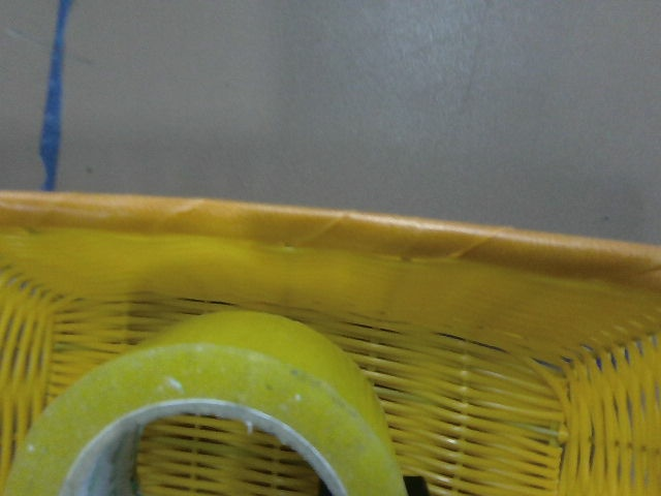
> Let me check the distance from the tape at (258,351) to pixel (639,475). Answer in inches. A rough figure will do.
5 inches or so.
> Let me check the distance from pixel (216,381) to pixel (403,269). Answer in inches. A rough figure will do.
3 inches or so.
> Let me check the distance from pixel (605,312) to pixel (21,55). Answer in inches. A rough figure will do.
11 inches or so.
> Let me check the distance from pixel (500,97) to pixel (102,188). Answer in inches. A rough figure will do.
7 inches or so.
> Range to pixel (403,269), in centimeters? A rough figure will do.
It's about 15 centimeters away.
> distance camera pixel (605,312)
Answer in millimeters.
It's about 151 millimeters away.
